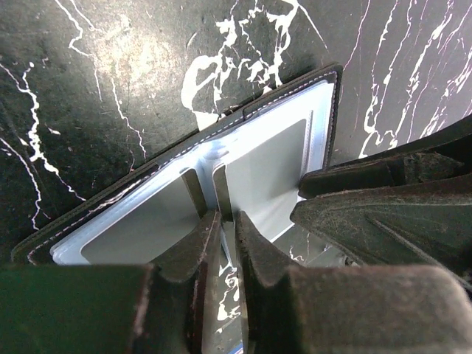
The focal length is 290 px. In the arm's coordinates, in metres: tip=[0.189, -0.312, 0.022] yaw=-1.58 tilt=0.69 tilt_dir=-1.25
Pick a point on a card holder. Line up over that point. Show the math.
Card holder: at (246, 162)
Where the gripper would land: (226, 215)
Gap right in the image ≈ 0.013 m
Gap up in the image ≈ 0.027 m
Image right, in the arm's axes = (cos(yaw), sin(yaw)) = (cos(-1.58), sin(-1.58)) = (-0.009, -1.000)
Image up, in the arm's axes = (-sin(yaw), cos(yaw)) = (1.000, -0.009)
Move = gap right × image right + gap up × image up = 0.013 × (-0.009, -1.000) + 0.027 × (1.000, -0.009) = (0.027, -0.013) m
Goal = tip + move = (0.189, -0.312) + (0.027, -0.013) = (0.216, -0.325) m
Distance to move = √(0.027² + (-0.013)²) = 0.030 m
Lined up already (within 0.02 m)? 0.030 ≥ 0.02, so no
